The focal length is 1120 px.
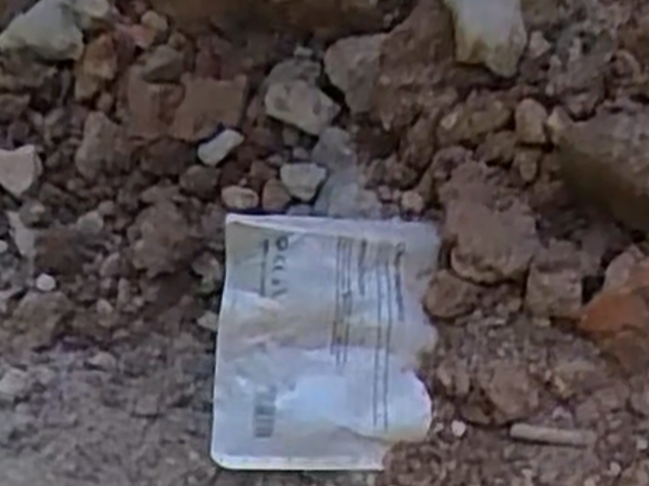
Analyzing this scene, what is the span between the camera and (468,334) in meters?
0.49

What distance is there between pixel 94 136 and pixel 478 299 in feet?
0.74

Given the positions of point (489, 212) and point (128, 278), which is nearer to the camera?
point (489, 212)

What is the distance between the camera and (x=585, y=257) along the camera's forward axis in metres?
0.47

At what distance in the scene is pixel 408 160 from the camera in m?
0.51

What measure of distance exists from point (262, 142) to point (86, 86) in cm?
10.7

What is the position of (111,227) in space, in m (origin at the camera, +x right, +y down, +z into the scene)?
(-0.109, -0.008, 0.573)

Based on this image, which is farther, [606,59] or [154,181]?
[154,181]

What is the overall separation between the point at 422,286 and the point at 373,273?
2.4 cm

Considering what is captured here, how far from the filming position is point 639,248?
1.517ft

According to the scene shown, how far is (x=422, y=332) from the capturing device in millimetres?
497

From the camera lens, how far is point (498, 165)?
19.38 inches

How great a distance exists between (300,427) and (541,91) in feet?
0.58

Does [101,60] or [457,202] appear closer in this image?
[457,202]

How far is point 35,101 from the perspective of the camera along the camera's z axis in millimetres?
592

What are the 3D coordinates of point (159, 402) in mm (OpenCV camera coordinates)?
(-78, 76, 530)

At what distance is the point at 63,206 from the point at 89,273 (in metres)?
0.04

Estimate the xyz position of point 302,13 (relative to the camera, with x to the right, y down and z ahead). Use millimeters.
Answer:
(-12, -121, 592)

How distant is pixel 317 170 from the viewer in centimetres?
55.5

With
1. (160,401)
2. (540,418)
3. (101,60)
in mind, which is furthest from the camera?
(101,60)

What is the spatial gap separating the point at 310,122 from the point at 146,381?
153 millimetres

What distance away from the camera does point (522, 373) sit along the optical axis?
1.557 feet

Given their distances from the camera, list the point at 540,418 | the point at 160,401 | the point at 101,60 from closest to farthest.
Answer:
the point at 540,418, the point at 160,401, the point at 101,60
